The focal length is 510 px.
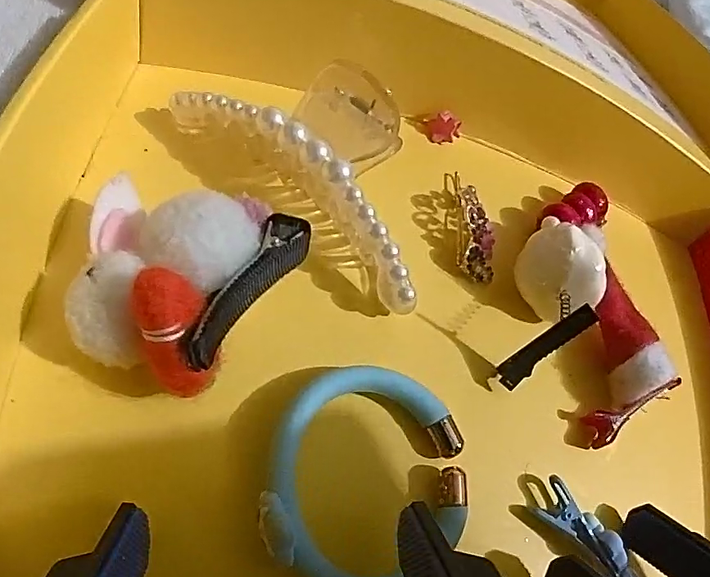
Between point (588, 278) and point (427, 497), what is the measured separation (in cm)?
8.8

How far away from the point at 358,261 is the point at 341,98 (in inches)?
2.11

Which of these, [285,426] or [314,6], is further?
[314,6]

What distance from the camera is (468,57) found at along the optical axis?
7.51 inches

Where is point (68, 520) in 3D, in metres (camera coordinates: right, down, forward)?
(-0.070, 0.056, 0.101)

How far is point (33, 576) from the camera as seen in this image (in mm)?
91

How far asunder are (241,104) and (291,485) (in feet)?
0.38

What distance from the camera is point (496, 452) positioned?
0.15 metres

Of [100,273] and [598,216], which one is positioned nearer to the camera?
[100,273]

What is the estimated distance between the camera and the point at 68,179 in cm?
13.9

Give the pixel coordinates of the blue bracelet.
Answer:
(328, 472)

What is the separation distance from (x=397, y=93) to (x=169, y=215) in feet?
0.42

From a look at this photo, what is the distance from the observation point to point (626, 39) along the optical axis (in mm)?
337

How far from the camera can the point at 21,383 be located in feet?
0.37

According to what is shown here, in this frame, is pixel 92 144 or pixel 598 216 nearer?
pixel 92 144

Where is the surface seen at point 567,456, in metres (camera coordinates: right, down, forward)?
(0.075, 0.053, 0.157)

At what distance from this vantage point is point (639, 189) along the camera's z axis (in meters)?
0.24

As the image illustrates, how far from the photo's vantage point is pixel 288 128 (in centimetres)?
14.8
